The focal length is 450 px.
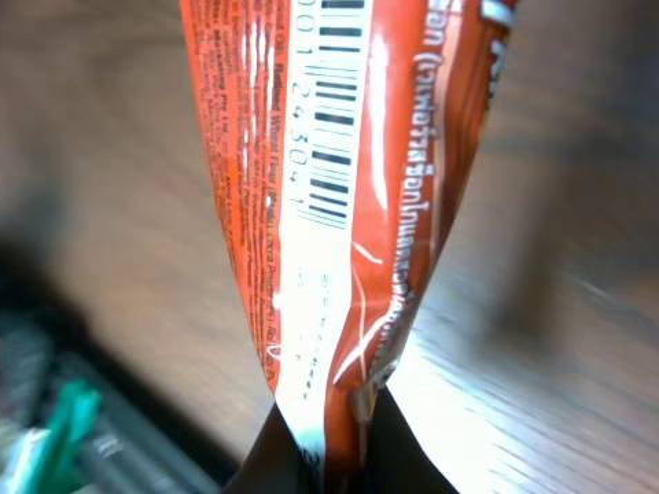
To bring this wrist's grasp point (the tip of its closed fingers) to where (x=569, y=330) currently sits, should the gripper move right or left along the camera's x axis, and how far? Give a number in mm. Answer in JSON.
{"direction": "right", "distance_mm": 90}

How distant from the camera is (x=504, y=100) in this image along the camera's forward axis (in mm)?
179

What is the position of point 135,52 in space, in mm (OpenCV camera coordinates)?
(-129, -129, 292)

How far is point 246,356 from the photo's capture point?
0.778 ft

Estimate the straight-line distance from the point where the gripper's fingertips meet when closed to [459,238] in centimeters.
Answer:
11.4

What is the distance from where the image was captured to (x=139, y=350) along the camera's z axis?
27.8 cm

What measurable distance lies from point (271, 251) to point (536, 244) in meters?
0.138

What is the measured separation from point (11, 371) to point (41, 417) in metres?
0.040

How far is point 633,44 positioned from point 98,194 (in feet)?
1.009

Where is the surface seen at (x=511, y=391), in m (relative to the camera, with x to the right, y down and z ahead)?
(0.071, 0.057, 0.175)

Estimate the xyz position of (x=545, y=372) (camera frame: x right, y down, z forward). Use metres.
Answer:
(0.082, 0.048, 0.170)

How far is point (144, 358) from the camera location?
0.901 feet

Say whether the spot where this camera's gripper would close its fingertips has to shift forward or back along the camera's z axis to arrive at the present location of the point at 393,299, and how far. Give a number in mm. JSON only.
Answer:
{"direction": "back", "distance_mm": 33}

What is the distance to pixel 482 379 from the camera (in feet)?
0.592

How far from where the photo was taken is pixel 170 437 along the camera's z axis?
9.48 inches

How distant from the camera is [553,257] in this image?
0.170 m

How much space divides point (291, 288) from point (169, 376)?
0.750ft

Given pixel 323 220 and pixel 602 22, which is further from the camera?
pixel 602 22

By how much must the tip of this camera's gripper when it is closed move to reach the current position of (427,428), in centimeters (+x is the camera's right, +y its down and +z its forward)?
(4.3, 4.3, 9.5)

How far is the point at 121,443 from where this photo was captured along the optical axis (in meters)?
0.253

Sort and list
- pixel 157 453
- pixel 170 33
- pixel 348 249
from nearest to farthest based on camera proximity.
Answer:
pixel 348 249
pixel 157 453
pixel 170 33

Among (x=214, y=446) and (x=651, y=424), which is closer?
(x=651, y=424)

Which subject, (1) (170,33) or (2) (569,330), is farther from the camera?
(1) (170,33)

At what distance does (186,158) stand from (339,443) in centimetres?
23.2

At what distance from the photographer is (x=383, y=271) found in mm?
61

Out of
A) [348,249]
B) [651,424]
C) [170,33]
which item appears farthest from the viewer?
[170,33]

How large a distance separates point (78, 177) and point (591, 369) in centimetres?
32.8
